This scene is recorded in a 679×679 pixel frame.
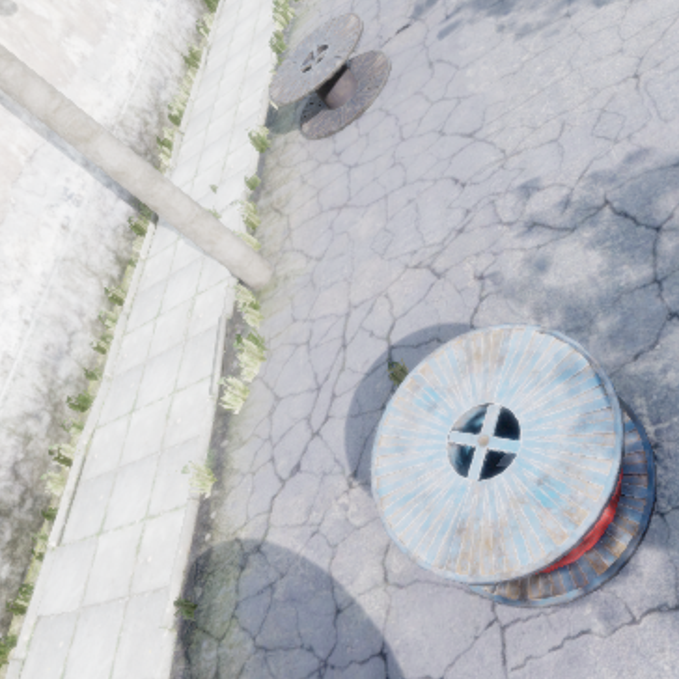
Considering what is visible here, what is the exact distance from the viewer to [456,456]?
4.84 metres

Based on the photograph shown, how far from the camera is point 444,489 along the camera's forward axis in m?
4.57

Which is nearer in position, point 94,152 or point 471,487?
point 471,487

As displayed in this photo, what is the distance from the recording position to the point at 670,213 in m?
5.51

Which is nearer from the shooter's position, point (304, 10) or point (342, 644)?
point (342, 644)

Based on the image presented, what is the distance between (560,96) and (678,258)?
10.3ft

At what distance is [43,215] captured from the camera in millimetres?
12076

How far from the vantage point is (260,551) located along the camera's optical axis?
21.9ft

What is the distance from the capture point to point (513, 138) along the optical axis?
7463 millimetres

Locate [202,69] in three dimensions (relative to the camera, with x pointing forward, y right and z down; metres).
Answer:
(17.19, -3.86, -7.68)

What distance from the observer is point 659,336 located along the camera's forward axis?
16.4ft

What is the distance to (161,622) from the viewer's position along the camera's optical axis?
6864mm

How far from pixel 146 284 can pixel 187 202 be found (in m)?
4.33

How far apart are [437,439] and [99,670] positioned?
543cm

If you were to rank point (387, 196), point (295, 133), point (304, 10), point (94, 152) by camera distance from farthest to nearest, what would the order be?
point (304, 10) > point (295, 133) > point (387, 196) > point (94, 152)

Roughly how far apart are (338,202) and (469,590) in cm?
616

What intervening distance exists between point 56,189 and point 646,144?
11.1 m

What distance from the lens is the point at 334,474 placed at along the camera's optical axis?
654 cm

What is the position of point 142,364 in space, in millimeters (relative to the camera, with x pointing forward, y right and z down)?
(10602, -3394, 432)

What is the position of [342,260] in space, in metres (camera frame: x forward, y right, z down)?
(8.46, 0.06, -1.13)

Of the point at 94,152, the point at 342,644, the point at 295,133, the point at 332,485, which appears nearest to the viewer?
the point at 342,644

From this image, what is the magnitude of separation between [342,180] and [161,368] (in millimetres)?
4309
